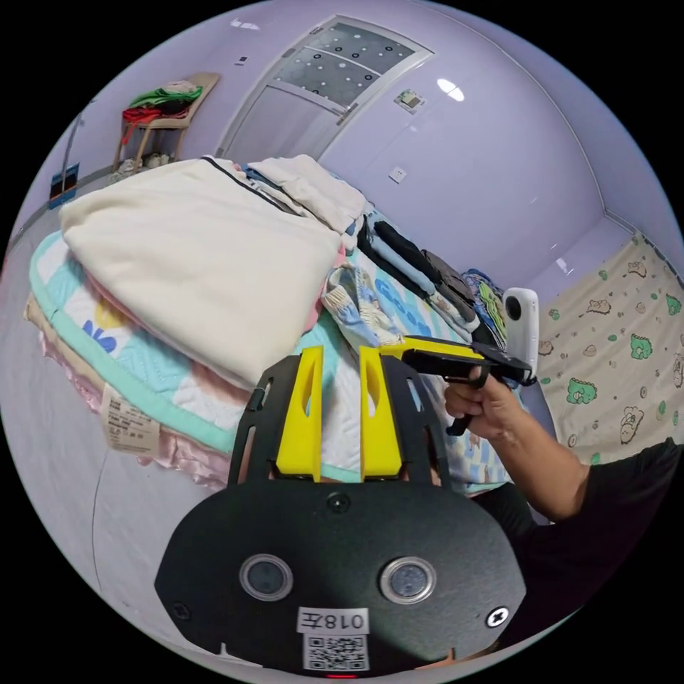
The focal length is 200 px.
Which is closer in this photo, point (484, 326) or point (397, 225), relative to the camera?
point (484, 326)

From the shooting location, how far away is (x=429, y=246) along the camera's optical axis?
1654 millimetres

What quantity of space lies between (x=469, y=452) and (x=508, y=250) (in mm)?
2144

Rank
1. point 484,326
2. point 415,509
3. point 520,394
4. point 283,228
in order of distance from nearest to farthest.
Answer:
point 415,509, point 283,228, point 484,326, point 520,394

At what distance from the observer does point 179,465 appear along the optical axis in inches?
8.10

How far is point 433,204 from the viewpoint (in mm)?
1373

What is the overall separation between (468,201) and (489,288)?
851 millimetres

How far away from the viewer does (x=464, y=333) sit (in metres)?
0.925

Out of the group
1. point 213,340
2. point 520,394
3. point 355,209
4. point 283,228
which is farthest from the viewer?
point 520,394

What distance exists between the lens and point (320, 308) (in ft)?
0.876

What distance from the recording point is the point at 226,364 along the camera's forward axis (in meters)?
0.129

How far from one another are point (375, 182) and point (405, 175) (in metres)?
0.262

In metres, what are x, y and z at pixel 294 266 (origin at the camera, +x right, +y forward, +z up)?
(-0.052, 0.199, 0.086)

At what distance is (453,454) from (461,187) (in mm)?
1981

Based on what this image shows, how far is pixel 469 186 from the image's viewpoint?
1.177m

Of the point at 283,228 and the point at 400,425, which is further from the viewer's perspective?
the point at 283,228

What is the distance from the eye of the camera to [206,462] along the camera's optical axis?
0.636 ft

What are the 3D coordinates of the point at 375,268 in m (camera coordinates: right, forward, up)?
(0.102, 0.621, 0.257)

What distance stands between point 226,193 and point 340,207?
37.1cm

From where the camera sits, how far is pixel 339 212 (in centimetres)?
47.9

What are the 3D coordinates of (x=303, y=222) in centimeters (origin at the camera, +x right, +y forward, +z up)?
(-7.6, 33.1, 23.6)

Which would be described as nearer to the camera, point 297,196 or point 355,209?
point 297,196

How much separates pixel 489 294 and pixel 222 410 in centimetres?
207.4
